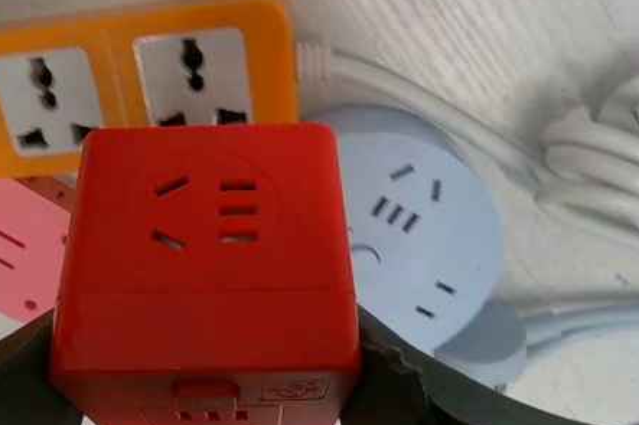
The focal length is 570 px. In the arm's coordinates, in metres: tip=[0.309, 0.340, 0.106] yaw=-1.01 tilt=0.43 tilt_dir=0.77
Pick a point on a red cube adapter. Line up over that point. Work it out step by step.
Red cube adapter: at (206, 314)
Spot straight below the gripper: (214, 307)
Gap right in the picture: about 0.004 m
Gap up in the picture: about 0.022 m
Picture right, in the arm's axes = (cos(yaw), sin(yaw)) = (cos(-1.01), sin(-1.01)) = (0.532, -0.847)
Picture up, in the arm's axes = (-sin(yaw), cos(yaw)) = (0.847, 0.532)
Move = gap right * picture right + gap up * picture up = 0.004 * (0.532, -0.847) + 0.022 * (0.847, 0.532) = (0.021, 0.008) m
Target = tip + move = (0.309, 0.340) + (0.021, 0.008) = (0.330, 0.348) m
Distance to move = sqrt(0.021^2 + 0.008^2) = 0.022 m
Already lined up (within 0.02 m)? 0.022 >= 0.02, so no
